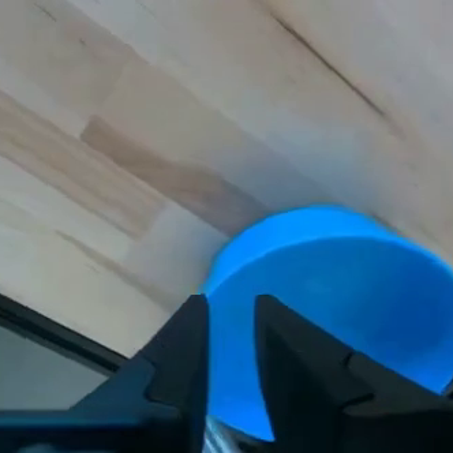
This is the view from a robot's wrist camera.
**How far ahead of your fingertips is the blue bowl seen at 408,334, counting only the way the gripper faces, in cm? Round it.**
Estimated 8 cm.

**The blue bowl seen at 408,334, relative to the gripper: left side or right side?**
Right.

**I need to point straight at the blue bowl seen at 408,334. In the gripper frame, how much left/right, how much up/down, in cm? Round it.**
The gripper should go 9 cm to the right and 6 cm down.

